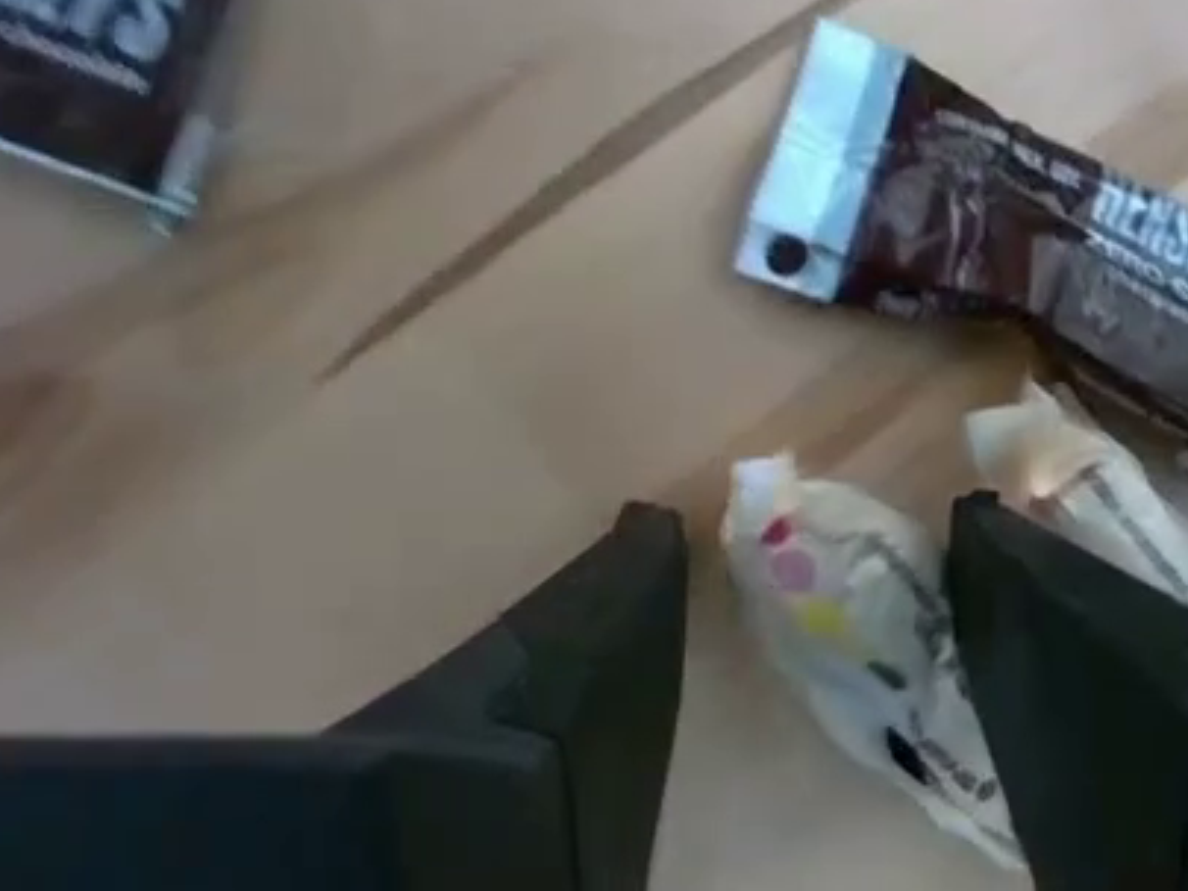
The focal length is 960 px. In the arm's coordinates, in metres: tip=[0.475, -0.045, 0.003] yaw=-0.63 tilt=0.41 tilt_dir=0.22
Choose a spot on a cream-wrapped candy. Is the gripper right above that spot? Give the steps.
Cream-wrapped candy: pixel (851, 642)
Going straight down, the gripper lands at: (822, 537)
Offset right in the picture: about 0.000 m
Offset up in the picture: about -0.010 m
Picture right, in the arm's axes = (cos(yaw), sin(yaw)) = (cos(-0.63), sin(-0.63)) = (0.808, -0.589)
Picture up, in the arm's axes = (-sin(yaw), cos(yaw)) = (0.589, 0.808)
Move = offset right * picture right + offset up * picture up = 0.000 * (0.808, -0.589) + (-0.010) * (0.589, 0.808) = (-0.006, -0.008) m
New position = tip + move = (0.475, -0.045) + (-0.006, -0.008) = (0.469, -0.053) m
Length of the move = sqrt((-0.006)^2 + (-0.008)^2) = 0.010 m
Lined up (within 0.02 m)? 0.010 < 0.02, so yes
